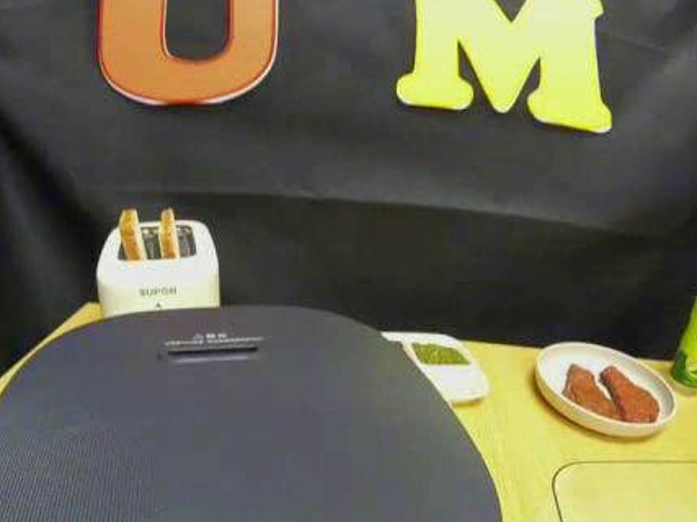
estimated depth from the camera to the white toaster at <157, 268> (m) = 0.466
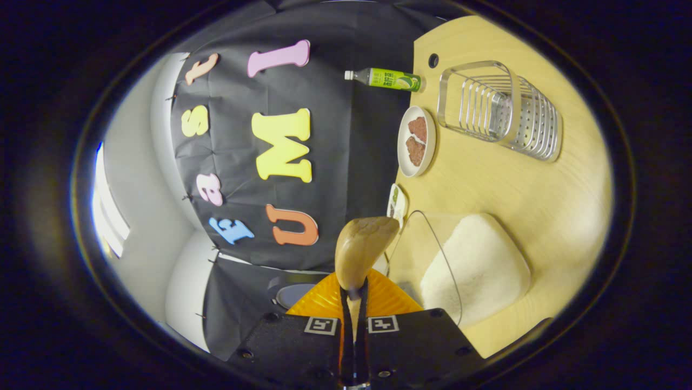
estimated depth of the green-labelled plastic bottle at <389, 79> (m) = 0.328
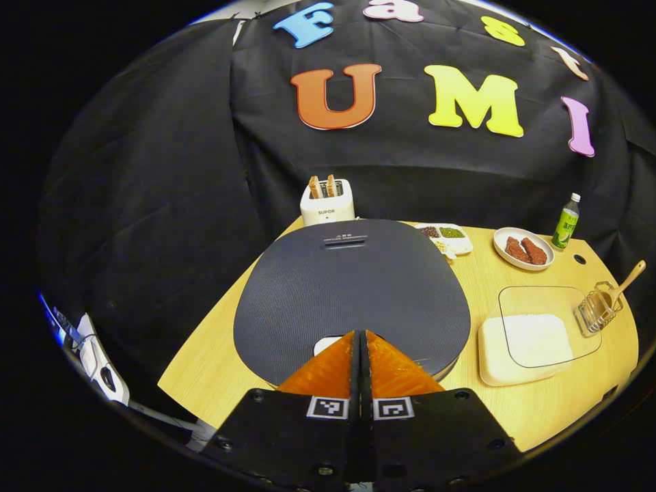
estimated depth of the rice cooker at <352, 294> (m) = 0.175
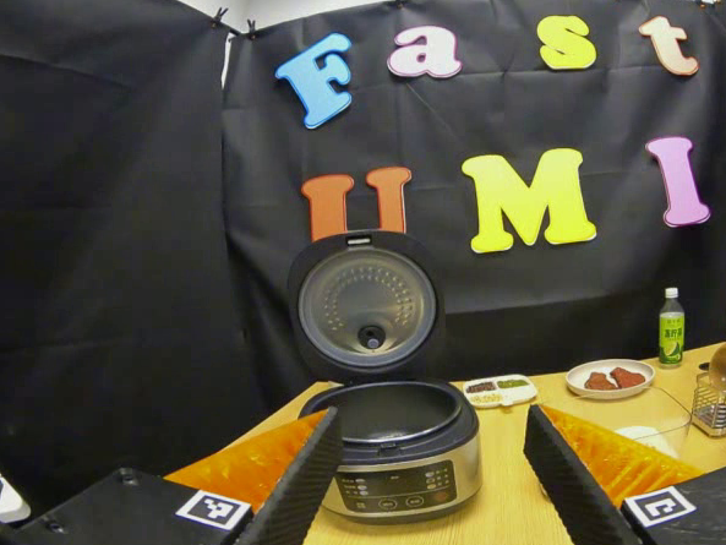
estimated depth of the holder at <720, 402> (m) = 0.347
